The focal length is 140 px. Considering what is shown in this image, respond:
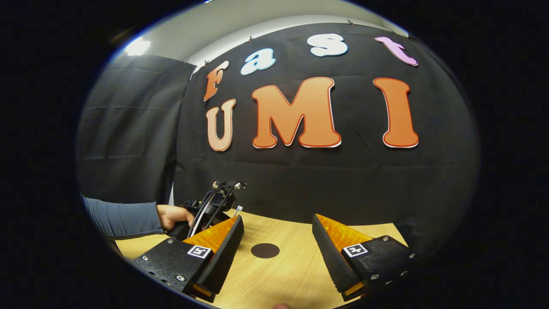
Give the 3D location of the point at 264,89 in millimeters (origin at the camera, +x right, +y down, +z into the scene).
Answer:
(-50, -330, 518)

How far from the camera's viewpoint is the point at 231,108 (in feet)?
2.035

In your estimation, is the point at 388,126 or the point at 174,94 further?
the point at 174,94

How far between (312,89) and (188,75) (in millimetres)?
1092

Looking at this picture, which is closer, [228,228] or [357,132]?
[228,228]

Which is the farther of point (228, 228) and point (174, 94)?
point (174, 94)

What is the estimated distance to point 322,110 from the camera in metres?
0.414

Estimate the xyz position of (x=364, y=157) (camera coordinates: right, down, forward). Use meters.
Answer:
(0.276, -0.002, 0.366)

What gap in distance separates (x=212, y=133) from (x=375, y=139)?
2.511 feet

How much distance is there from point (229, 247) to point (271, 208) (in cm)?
49.6

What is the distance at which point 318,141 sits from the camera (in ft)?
1.417

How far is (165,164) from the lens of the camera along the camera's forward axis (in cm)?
72.0

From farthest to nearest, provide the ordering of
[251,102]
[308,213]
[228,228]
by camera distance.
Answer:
[251,102]
[308,213]
[228,228]

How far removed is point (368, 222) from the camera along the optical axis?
1.231 feet

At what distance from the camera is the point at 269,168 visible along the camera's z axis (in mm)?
536

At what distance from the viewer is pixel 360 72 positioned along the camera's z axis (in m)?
0.323

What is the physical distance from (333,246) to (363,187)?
0.386 meters

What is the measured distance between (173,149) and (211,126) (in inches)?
15.31

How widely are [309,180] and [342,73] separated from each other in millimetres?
460

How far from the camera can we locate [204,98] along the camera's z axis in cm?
75.2

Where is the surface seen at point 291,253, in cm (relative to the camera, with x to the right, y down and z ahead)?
(4.4, 31.9, 31.4)

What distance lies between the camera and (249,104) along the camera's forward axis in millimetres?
564

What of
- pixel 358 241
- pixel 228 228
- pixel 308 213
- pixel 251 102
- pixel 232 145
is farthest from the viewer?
pixel 232 145
